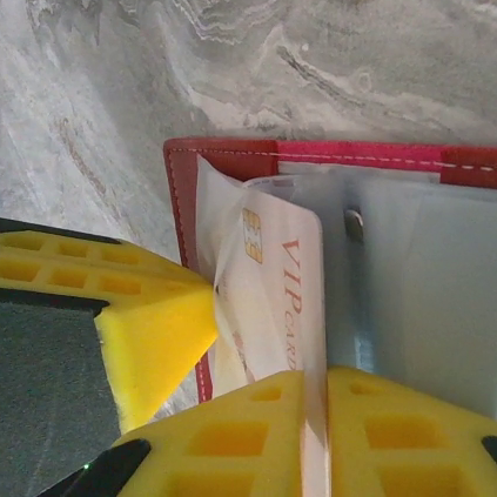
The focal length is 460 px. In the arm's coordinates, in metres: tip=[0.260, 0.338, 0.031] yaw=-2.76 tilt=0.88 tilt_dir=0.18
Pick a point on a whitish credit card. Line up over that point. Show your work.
Whitish credit card: at (286, 286)
Where the gripper would land: (348, 371)
Gap right in the image: about -0.009 m
Gap up in the image: about 0.020 m
Image right, in the arm's axes = (cos(yaw), sin(yaw)) = (cos(-2.76), sin(-2.76)) = (-0.928, -0.372)
Image up, in the arm's axes = (-sin(yaw), cos(yaw)) = (0.372, -0.928)
Move = gap right * image right + gap up * image up = -0.009 * (-0.928, -0.372) + 0.020 * (0.372, -0.928) = (0.016, -0.015) m
Target = tip + move = (0.260, 0.338) + (0.016, -0.015) = (0.276, 0.323) m
Length of the move = sqrt(0.016^2 + (-0.015)^2) = 0.022 m
Lined up before moving (within 0.02 m)? 0.022 >= 0.02, so no
